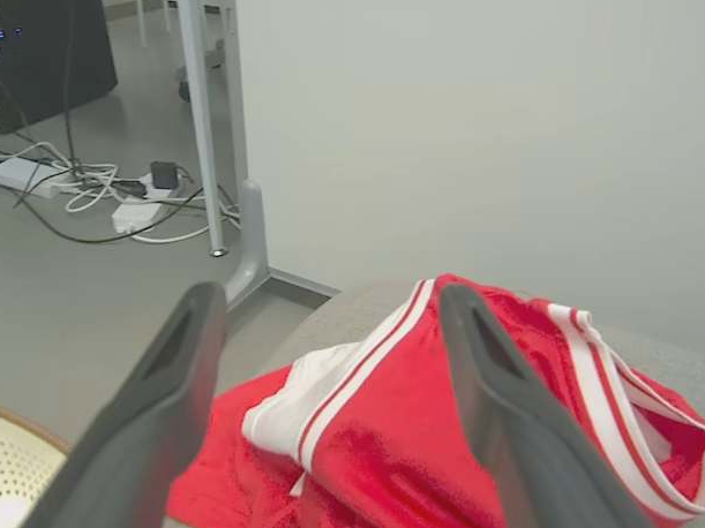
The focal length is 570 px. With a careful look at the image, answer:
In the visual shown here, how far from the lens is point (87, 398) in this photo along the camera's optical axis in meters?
0.909

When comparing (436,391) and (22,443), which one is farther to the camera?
(22,443)

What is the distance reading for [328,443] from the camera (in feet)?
0.820

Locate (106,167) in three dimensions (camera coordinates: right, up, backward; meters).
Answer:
(-0.661, 0.260, -1.521)

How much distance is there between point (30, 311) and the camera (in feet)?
3.588

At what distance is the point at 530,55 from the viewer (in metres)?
0.637

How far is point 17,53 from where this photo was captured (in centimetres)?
156.7

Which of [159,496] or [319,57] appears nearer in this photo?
[159,496]

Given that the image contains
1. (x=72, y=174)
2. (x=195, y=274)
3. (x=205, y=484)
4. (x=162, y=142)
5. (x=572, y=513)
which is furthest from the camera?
(x=162, y=142)

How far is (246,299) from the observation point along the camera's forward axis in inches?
40.53

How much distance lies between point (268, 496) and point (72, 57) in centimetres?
176.9

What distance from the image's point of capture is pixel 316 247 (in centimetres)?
96.0

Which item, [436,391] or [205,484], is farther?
[205,484]

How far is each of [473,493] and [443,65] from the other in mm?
577

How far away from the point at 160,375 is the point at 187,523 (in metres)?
0.283

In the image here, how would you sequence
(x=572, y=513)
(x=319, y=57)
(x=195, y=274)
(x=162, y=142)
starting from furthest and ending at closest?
(x=162, y=142) → (x=195, y=274) → (x=319, y=57) → (x=572, y=513)

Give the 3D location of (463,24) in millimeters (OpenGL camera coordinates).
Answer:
(128, 278, -653)

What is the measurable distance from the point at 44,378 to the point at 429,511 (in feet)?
3.008

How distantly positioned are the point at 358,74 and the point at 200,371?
719 millimetres

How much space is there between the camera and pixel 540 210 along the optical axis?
0.723m

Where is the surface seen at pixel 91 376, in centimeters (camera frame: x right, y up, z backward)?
(-43.8, -18.9, -95.1)

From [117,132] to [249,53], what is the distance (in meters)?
1.063

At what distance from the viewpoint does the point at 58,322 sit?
1.067 metres
